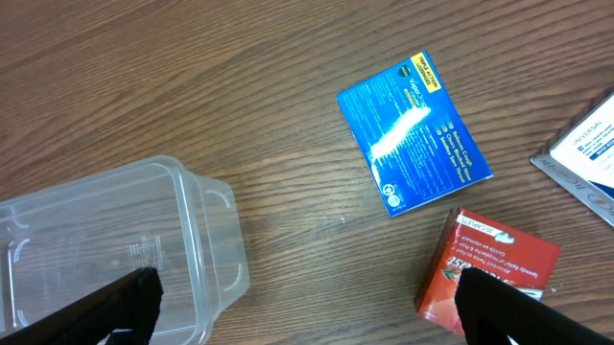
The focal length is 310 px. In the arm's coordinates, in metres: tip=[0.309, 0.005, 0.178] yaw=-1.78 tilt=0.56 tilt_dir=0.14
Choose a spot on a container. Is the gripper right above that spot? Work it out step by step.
Container: at (144, 215)
Going straight down, the gripper lands at: (350, 230)
Offset right in the image ≈ -0.217 m
Offset up in the image ≈ 0.011 m
Image right, in the arm's axes = (cos(yaw), sin(yaw)) = (cos(-1.78), sin(-1.78)) = (-0.208, -0.978)
Image up, in the arm's axes = (-sin(yaw), cos(yaw)) = (0.978, -0.208)
Move = offset right × image right + offset up × image up = -0.217 × (-0.208, -0.978) + 0.011 × (0.978, -0.208) = (0.056, 0.210) m
New position = tip + move = (0.309, 0.005) + (0.056, 0.210) = (0.365, 0.215) m
Distance to move = √(0.056² + 0.210²) = 0.217 m
Lined up (within 0.02 m)? 0.217 ≥ 0.02, so no
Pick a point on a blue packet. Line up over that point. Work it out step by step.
Blue packet: at (425, 159)
Going straight down, the gripper lands at: (350, 230)
Offset right in the image ≈ 0.061 m
Offset up in the image ≈ 0.058 m
Image right, in the arm's axes = (cos(yaw), sin(yaw)) = (cos(-1.78), sin(-1.78)) = (-0.208, -0.978)
Image up, in the arm's axes = (-sin(yaw), cos(yaw)) = (0.978, -0.208)
Move = offset right × image right + offset up × image up = 0.061 × (-0.208, -0.978) + 0.058 × (0.978, -0.208) = (0.044, -0.072) m
New position = tip + move = (0.309, 0.005) + (0.044, -0.072) = (0.353, -0.067) m
Distance to move = √(0.044² + (-0.072)²) = 0.084 m
Lined up before the move (within 0.02 m)? 0.084 ≥ 0.02, so no
